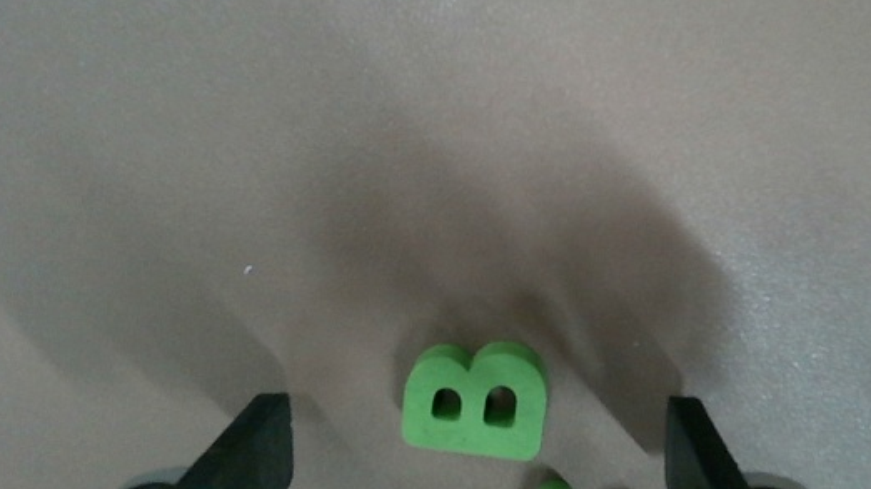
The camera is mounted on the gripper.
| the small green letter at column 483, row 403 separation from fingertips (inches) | 1 |
